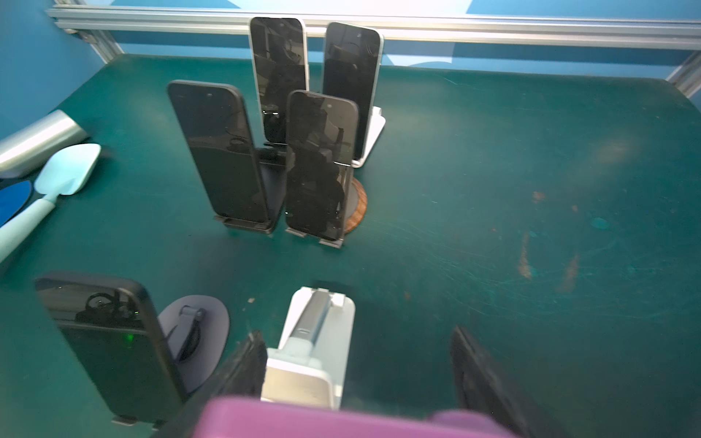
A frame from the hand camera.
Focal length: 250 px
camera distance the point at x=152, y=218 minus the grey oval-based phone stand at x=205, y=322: 74 mm
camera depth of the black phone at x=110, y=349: 173 mm
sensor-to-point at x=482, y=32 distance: 412 mm
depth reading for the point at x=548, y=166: 354 mm
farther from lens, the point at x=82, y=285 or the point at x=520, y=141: The point at x=520, y=141
